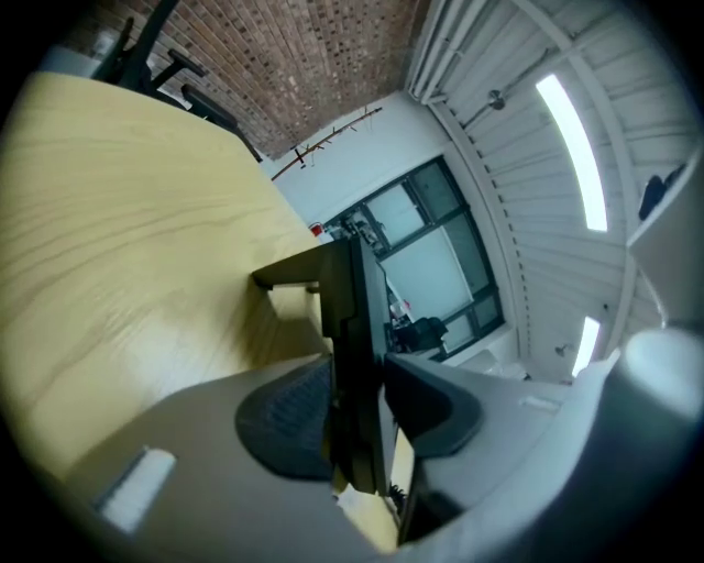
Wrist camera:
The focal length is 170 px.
Prompt: Any idea how far point (407,168) is from point (308,150)? (in metres) Reply in plain English.
Response: roughly 1.3m

Prompt: 0.8m — is point (470,178) closer than that to the camera? Write 1 for yes and 0 for no.
Response: 0

Prompt: Depth order question: does point (407,168) come after point (413,316) going away from the camera? Write 1 for yes and 0 for no.
Response: 0

Prompt: What distance is point (308,150) from the camera at? (in metres) Reply in plain English.
Response: 1.4m from the camera.

Prompt: What's the depth to point (314,189)? (in metres) Reply in plain English.
Response: Depth: 2.0m.

Prompt: Which is closest to the camera between point (253,174) and point (419,218)? Reply in plain English.
Response: Point (253,174), by the look of it.

